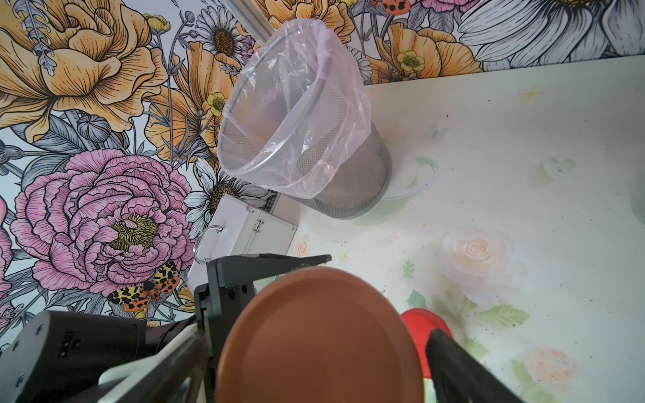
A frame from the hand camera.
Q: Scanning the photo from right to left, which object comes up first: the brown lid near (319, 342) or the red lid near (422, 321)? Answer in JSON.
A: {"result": "the red lid"}
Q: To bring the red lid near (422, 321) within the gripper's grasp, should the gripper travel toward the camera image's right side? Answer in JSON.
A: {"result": "yes"}
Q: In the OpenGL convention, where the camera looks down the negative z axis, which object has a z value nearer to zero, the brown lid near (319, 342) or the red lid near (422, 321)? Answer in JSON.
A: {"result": "the brown lid"}
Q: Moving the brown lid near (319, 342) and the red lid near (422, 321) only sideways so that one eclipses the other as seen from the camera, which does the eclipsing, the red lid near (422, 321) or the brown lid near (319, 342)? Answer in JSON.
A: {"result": "the brown lid"}
